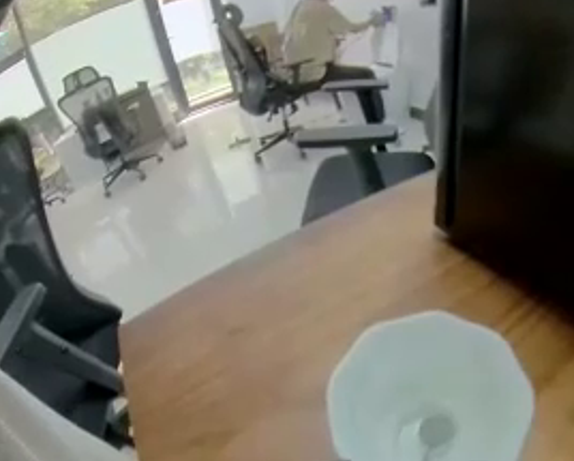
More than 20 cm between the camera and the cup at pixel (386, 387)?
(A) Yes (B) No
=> B
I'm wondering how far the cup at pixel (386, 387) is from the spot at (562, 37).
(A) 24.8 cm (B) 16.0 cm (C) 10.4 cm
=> A
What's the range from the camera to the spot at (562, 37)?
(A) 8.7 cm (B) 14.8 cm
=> B
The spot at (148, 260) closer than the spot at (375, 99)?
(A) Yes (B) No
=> B
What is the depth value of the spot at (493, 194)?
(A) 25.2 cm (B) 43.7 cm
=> A
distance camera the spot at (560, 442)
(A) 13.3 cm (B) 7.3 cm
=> A
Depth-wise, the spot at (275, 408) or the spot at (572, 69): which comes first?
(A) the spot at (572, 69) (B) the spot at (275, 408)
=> A
